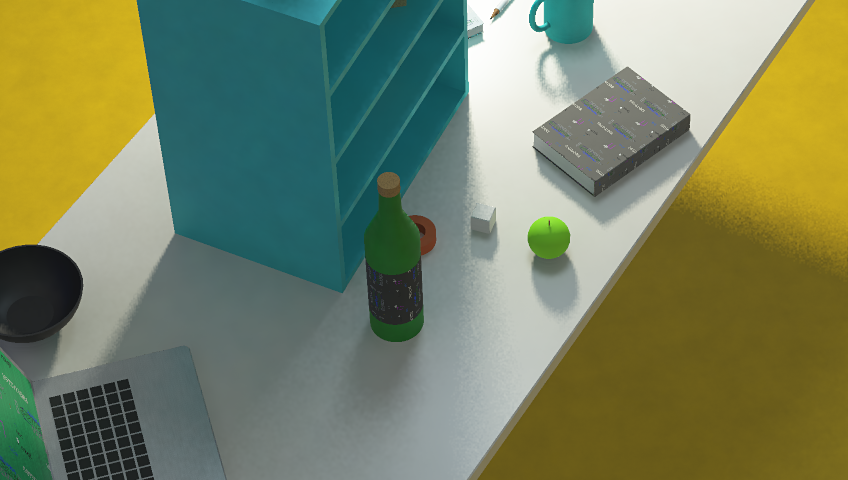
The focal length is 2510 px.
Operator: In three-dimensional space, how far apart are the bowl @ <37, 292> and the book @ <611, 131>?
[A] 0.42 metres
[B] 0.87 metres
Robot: [B]
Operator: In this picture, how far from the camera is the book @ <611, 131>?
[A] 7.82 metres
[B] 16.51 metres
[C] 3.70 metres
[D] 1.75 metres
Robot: [C]
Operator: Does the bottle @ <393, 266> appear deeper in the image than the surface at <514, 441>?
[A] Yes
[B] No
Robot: [B]
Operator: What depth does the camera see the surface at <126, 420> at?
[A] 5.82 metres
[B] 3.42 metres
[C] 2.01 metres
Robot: [B]
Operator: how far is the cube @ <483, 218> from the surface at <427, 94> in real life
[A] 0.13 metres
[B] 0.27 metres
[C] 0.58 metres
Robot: [B]
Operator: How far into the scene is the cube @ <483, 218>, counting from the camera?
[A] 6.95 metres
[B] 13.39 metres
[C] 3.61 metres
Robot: [C]
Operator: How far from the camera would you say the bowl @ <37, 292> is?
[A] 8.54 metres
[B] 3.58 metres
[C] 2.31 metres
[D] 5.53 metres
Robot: [B]
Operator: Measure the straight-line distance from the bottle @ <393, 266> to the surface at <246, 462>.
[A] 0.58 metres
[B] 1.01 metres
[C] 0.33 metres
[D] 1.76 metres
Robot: [C]
